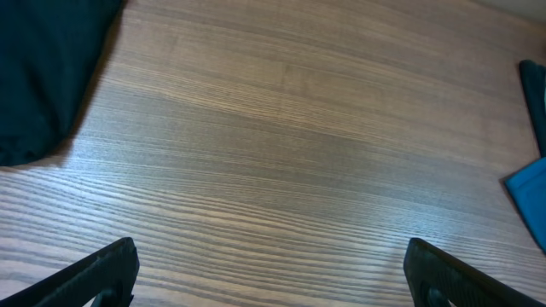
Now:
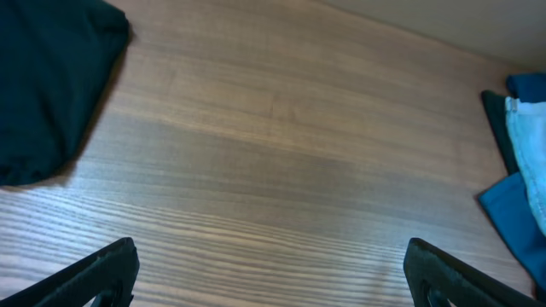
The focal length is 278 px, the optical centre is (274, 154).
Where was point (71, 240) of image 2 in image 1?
[70, 224]
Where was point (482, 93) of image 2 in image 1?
[520, 63]
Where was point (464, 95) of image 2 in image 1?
[499, 65]
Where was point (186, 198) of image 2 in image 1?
[189, 179]
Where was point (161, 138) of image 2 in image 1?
[162, 114]
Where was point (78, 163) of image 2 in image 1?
[74, 141]
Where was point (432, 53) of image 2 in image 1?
[465, 16]
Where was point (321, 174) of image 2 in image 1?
[334, 154]
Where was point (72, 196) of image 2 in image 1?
[70, 177]
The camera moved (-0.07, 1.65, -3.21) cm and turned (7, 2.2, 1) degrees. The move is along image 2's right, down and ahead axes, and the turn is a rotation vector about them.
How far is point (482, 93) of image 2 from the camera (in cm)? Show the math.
Same point in image 1: (520, 63)
Lens distortion: small
With the camera's turn undone = (520, 63) rotated by (-7, -2.2, -1) degrees = (493, 98)
Parallax in x = 493 - 482 = 11 px
Pixels from centre = 493 - 274 = 219 px
Depth = (focal length · move right - pixels from centre · move ahead) / parallax = (278 · (-0.07) - 219 · (-3.21)) / 11 = (-19.46 - (-702.99)) / 11 = 683.53 / 11 = 62.1 cm
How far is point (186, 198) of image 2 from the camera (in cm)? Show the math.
Same point in image 1: (189, 179)
Lens distortion: small
With the camera's turn undone = (189, 179) rotated by (-7, -2.2, -1) degrees = (176, 216)
Parallax in y = 216 - 198 = 18 px
Pixels from centre = 216 - 154 = 62 px
Depth = (focal length · move down - pixels from centre · move ahead) / parallax = (278 · 1.65 - 62 · (-3.21)) / 18 = (458.7 - (-199.02)) / 18 = 657.72 / 18 = 36.5 cm
